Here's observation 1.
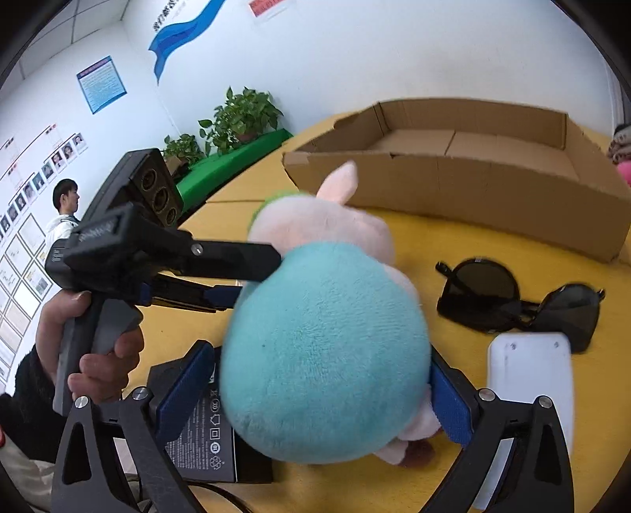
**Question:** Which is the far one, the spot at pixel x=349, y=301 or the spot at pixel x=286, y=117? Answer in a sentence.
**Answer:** Of the pair the spot at pixel x=349, y=301 and the spot at pixel x=286, y=117, the one farther out is the spot at pixel x=286, y=117.

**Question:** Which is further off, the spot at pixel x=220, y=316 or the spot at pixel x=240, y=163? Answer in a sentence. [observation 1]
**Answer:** Given the spot at pixel x=220, y=316 and the spot at pixel x=240, y=163, the farther one from the lens is the spot at pixel x=240, y=163.

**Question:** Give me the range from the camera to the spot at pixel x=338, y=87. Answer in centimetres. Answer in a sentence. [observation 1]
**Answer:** As far as I can tell, the spot at pixel x=338, y=87 is 87.7 centimeters from the camera.

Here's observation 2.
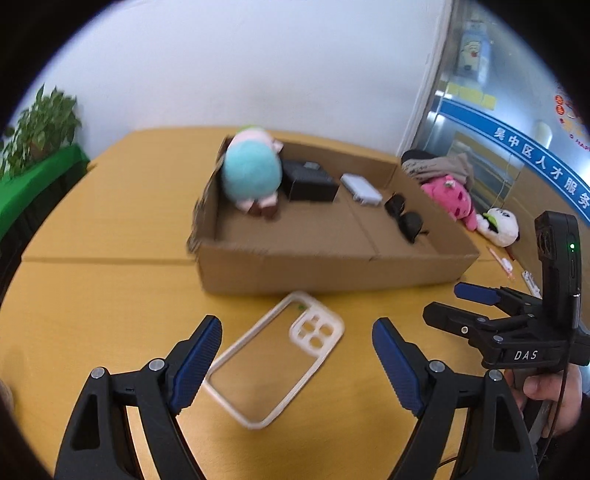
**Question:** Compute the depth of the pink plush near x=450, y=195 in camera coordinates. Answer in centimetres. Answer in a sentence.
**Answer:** Along the camera's viewing axis, the pink plush near x=450, y=195 is 54.0 centimeters out.

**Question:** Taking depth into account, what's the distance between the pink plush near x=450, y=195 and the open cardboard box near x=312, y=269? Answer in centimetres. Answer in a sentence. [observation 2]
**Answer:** The pink plush near x=450, y=195 and the open cardboard box near x=312, y=269 sit about 57.7 centimeters from each other.

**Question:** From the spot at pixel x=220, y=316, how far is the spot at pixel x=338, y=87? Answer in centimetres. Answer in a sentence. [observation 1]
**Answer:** In the real scene, the spot at pixel x=220, y=316 and the spot at pixel x=338, y=87 are separated by 112.3 centimeters, point to point.

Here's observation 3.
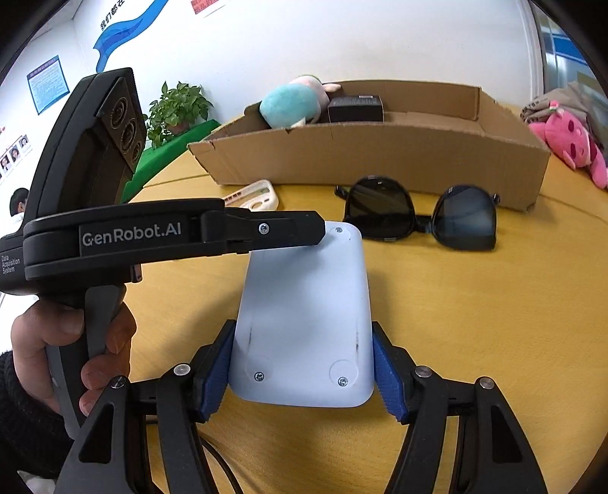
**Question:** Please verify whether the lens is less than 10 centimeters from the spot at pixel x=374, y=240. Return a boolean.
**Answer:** false

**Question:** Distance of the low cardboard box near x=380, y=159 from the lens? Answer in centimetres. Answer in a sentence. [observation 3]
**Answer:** The low cardboard box near x=380, y=159 is at a depth of 20.2 centimeters.

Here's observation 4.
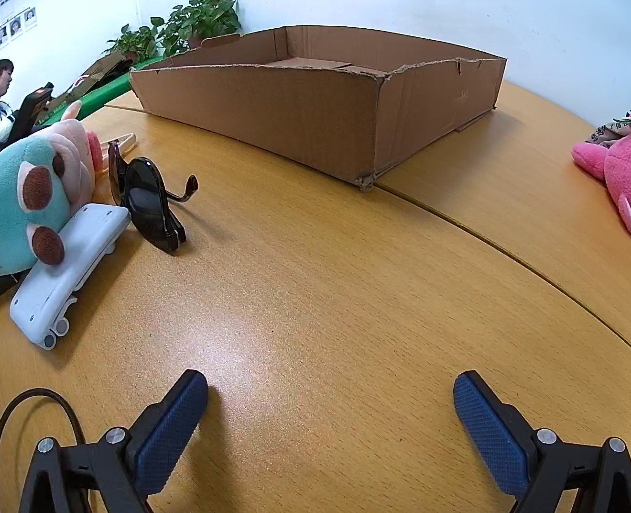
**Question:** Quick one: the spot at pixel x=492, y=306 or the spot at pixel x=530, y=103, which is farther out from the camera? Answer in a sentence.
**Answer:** Checking the spot at pixel x=530, y=103 against the spot at pixel x=492, y=306, the farther from the camera turns out to be the spot at pixel x=530, y=103.

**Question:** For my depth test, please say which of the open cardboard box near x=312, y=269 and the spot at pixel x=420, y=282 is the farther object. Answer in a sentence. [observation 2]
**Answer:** Comparing the spot at pixel x=420, y=282 and the open cardboard box near x=312, y=269, the more distant object is the spot at pixel x=420, y=282.

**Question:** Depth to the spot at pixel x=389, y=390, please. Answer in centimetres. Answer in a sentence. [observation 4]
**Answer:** The camera is separated from the spot at pixel x=389, y=390 by 10.7 centimeters.

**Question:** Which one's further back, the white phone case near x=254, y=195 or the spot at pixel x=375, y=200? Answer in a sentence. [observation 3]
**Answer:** Seen from the camera, of the white phone case near x=254, y=195 and the spot at pixel x=375, y=200 the further one is the white phone case near x=254, y=195.

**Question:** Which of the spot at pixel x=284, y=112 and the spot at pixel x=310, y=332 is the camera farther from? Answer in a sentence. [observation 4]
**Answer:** Of the spot at pixel x=284, y=112 and the spot at pixel x=310, y=332, the camera is farther from the spot at pixel x=284, y=112.

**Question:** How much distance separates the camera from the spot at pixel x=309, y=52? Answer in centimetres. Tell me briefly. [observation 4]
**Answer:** The spot at pixel x=309, y=52 sits 45.9 centimeters from the camera.

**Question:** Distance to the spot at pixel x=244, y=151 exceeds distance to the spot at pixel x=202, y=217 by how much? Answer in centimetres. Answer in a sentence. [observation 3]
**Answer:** Taking the spot at pixel x=202, y=217 as the reference, the spot at pixel x=244, y=151 is farther away by 18.0 centimeters.

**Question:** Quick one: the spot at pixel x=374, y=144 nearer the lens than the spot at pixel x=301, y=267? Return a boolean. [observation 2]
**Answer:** false

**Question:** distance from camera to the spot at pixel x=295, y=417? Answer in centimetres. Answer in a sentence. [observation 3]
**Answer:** The camera sees the spot at pixel x=295, y=417 at a depth of 11.6 centimeters.

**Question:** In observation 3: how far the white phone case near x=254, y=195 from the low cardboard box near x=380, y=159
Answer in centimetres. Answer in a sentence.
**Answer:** The real-world distance between the white phone case near x=254, y=195 and the low cardboard box near x=380, y=159 is approximately 16.3 centimeters.

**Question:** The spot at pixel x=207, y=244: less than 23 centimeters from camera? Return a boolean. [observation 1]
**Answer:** true

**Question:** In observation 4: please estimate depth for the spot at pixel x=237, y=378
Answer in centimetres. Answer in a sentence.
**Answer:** The camera's distance to the spot at pixel x=237, y=378 comes out to 11.3 centimeters.

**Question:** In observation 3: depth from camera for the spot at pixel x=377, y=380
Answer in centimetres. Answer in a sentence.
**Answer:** The scene depth at the spot at pixel x=377, y=380 is 8.8 centimeters.

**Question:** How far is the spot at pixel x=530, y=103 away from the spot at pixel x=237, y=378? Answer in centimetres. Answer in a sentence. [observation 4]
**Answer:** The distance from the spot at pixel x=530, y=103 to the spot at pixel x=237, y=378 is 70.9 centimeters.

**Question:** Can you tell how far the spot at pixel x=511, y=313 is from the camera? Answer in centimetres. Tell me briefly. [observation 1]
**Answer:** The spot at pixel x=511, y=313 sits 12.2 centimeters from the camera.

